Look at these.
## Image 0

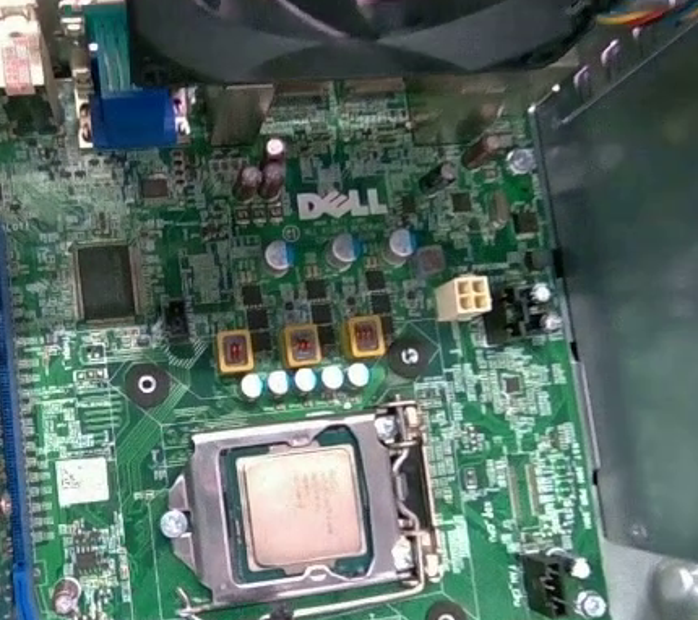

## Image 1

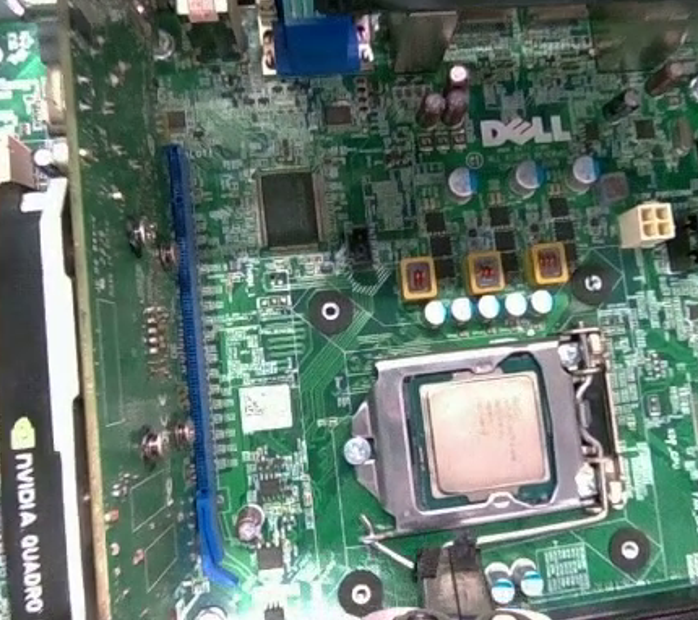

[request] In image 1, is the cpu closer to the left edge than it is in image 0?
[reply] no
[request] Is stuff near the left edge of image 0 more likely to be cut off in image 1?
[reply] no
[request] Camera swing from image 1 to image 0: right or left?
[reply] right
